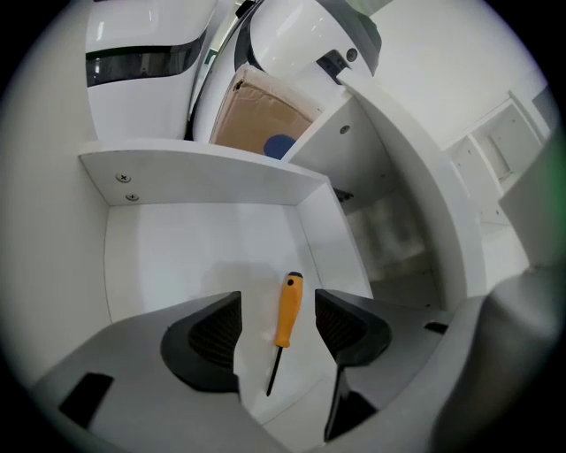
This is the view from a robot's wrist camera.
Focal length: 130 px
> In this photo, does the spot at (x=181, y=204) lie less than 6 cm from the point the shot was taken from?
No.
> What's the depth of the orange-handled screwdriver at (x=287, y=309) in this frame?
14.6 cm.
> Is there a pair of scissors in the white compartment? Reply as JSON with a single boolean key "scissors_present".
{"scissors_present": false}
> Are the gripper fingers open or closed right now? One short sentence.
The gripper fingers are open.
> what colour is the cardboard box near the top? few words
Light brown
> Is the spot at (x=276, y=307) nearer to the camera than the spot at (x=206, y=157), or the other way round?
The spot at (x=206, y=157).
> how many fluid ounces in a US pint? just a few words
16 US fluid ounces
